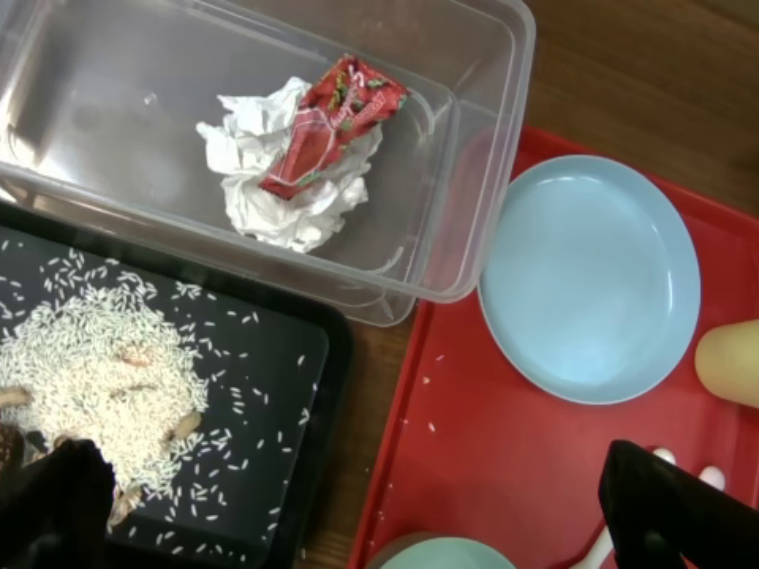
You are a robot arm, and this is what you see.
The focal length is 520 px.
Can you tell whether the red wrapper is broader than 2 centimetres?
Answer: yes
